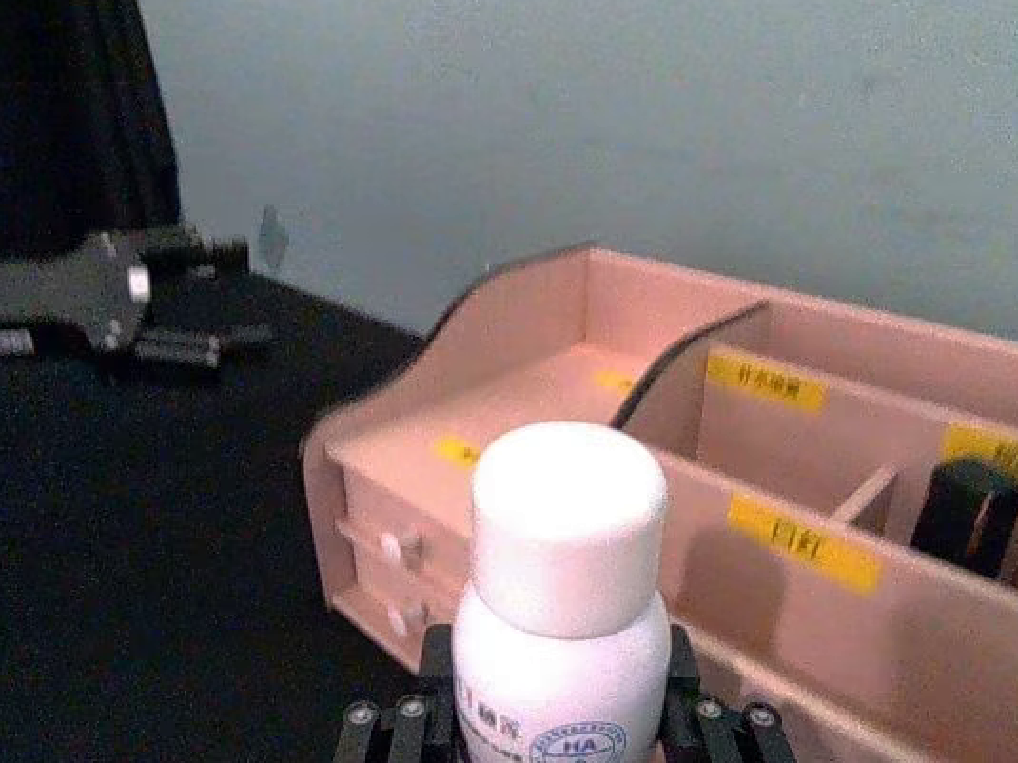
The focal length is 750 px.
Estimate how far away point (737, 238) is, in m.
0.437
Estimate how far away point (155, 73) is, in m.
0.876
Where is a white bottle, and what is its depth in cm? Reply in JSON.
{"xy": [560, 626], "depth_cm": 12.2}
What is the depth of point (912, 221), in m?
0.368
